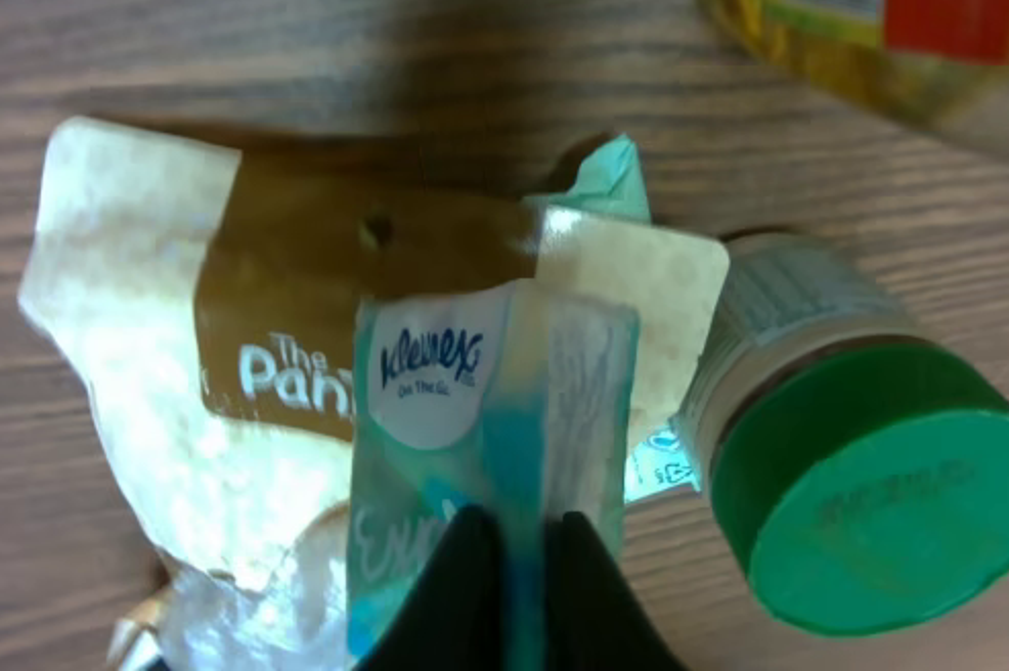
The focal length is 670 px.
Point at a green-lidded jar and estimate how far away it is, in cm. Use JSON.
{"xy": [879, 467], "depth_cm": 12.3}
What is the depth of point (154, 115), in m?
0.156
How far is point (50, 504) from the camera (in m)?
0.209
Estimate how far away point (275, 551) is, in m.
0.170
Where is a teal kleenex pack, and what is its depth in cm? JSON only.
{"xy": [496, 367], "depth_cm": 9.4}
